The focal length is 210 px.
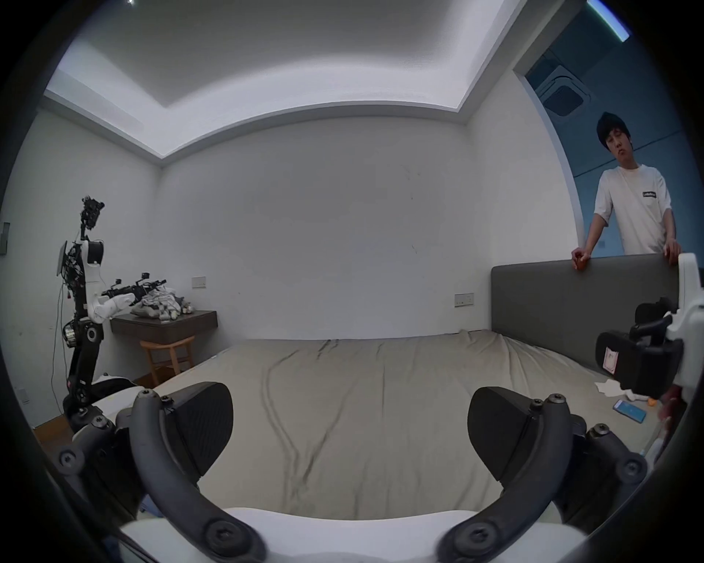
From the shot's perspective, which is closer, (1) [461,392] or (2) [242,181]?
(1) [461,392]

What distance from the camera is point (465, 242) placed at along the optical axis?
1448 millimetres

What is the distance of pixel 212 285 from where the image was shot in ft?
4.937

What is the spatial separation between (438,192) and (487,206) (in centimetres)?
45.2

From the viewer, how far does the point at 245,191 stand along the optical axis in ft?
4.845

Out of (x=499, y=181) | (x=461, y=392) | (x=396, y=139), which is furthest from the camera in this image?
(x=396, y=139)

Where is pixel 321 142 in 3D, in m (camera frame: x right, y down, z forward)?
(-0.251, -1.148, 1.457)

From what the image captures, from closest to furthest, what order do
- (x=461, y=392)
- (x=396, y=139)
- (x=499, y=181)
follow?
(x=461, y=392)
(x=499, y=181)
(x=396, y=139)

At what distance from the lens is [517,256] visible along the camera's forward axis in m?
1.137

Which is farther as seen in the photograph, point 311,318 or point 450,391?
point 311,318

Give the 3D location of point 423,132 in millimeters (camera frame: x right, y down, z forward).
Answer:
(617, -1303, 1436)

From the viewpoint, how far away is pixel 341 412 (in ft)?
2.060

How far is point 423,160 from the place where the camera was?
4.732 feet

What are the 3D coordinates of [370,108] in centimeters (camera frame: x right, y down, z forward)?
(15.4, -145.3, 134.1)

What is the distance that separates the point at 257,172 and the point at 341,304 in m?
1.288

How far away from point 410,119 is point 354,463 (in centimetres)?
222.2

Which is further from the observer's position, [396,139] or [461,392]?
[396,139]

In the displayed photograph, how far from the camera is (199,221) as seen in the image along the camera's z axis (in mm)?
1491

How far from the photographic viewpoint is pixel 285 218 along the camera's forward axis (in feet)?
4.845

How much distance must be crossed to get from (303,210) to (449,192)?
3.778 ft

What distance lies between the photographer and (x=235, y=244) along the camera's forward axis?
1.489m

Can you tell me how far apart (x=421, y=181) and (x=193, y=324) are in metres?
2.024

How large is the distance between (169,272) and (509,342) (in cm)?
286.3
